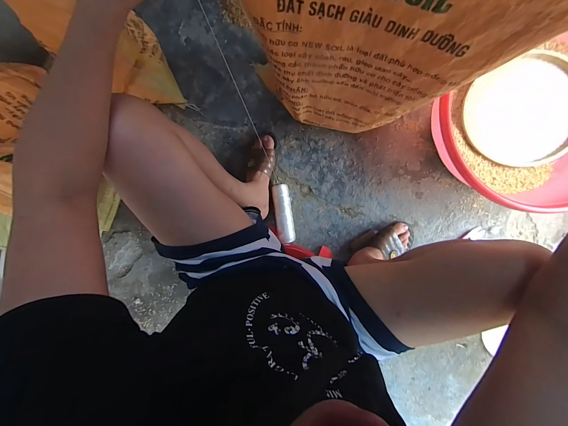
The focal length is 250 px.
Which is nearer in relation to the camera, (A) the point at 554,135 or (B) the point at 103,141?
(B) the point at 103,141

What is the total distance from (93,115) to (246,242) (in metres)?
0.29

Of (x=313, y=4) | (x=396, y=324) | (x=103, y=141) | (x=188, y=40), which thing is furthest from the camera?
(x=188, y=40)

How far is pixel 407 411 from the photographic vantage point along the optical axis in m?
0.75

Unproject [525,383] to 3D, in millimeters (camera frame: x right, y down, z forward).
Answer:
(225, 159, 237)

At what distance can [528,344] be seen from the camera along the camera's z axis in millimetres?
253

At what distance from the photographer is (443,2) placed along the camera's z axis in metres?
0.28

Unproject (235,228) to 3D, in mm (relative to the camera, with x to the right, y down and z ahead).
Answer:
(-86, 28, 450)

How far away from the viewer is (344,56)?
40.0 centimetres

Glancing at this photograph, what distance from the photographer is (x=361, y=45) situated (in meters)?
0.37

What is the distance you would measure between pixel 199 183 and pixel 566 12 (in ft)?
1.49

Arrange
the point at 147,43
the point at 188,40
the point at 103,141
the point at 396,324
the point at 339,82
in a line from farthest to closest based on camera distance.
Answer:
1. the point at 188,40
2. the point at 147,43
3. the point at 339,82
4. the point at 396,324
5. the point at 103,141

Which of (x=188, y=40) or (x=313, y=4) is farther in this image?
(x=188, y=40)

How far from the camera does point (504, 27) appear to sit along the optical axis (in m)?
0.29

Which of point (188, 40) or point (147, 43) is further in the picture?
point (188, 40)

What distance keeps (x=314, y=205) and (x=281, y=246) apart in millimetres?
192

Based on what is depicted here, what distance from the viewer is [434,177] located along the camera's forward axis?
692 mm

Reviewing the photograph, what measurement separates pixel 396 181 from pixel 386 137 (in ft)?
0.40

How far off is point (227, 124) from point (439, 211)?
0.63m

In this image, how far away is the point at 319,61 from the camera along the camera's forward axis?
41.4 centimetres

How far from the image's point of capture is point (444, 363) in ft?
2.42

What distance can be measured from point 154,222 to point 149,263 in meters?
0.46

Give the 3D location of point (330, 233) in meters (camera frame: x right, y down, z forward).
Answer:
(0.132, 0.059, 0.718)
